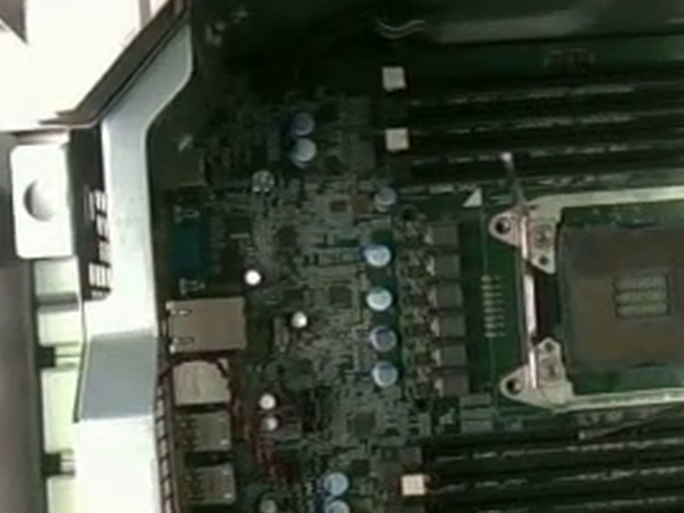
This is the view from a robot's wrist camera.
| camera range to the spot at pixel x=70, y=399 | 36.9cm |
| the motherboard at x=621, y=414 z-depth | 35.0cm |
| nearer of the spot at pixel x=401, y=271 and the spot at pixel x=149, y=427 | The spot at pixel x=149, y=427 |
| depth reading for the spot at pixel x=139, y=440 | 19.9cm |
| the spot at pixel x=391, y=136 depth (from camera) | 33.7cm |
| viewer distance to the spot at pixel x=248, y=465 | 34.4cm |
